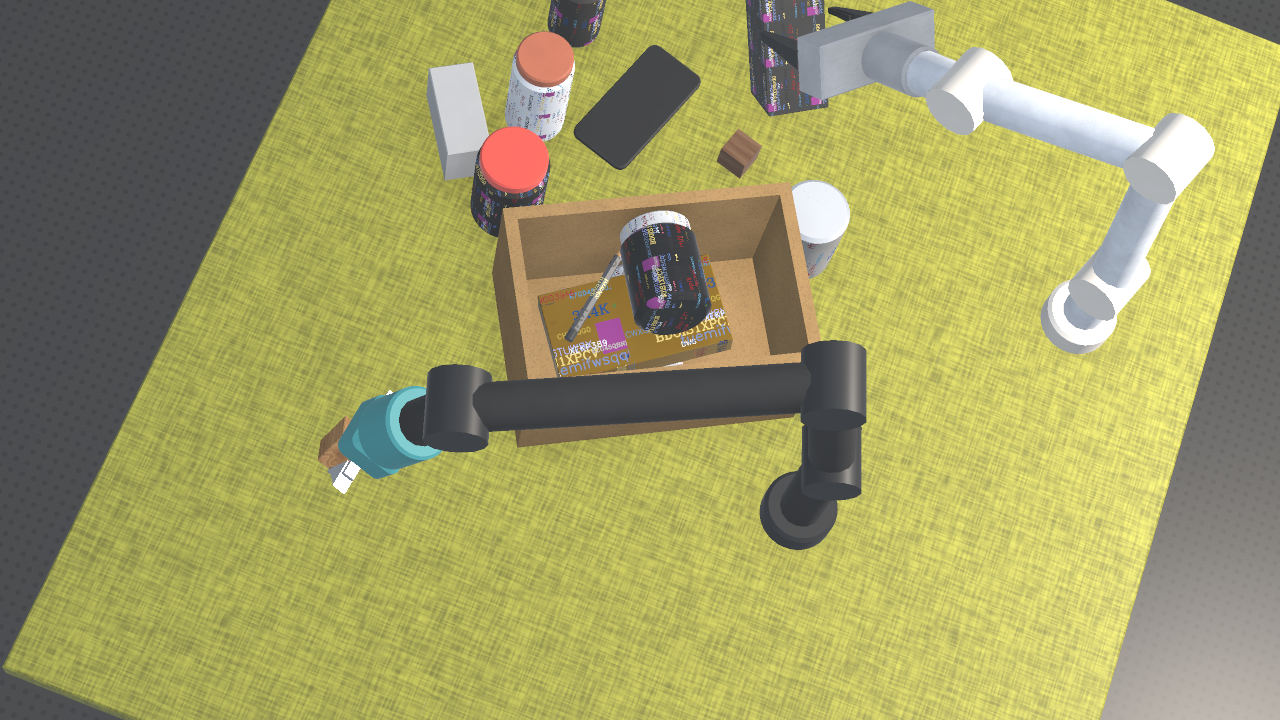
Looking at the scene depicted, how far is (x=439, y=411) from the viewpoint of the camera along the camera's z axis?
204.6cm

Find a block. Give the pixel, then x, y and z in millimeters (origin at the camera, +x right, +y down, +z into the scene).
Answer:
(456, 118), at (-197, -260, 2441)

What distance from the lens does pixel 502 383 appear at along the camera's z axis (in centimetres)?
206.0

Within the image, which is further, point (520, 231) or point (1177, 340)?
point (1177, 340)

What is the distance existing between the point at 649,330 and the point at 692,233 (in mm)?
109

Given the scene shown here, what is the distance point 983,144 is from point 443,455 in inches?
28.37

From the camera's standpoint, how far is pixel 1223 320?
3262 millimetres

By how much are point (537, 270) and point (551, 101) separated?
18.1cm

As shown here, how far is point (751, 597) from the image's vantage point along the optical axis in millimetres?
2364

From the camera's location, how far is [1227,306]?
3.271 metres

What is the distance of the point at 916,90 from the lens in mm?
2294

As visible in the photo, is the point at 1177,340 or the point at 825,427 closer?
the point at 825,427

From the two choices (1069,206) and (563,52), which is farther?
(1069,206)

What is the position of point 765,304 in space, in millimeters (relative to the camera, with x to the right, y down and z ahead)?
(136, -60, 2457)

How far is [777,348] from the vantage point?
7.949ft

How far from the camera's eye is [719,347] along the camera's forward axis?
235.6cm

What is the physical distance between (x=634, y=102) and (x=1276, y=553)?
121.0cm

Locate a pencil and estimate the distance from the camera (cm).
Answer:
[593,298], 233.5 cm

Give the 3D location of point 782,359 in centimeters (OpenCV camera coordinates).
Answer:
(14.3, -0.1, 227.8)
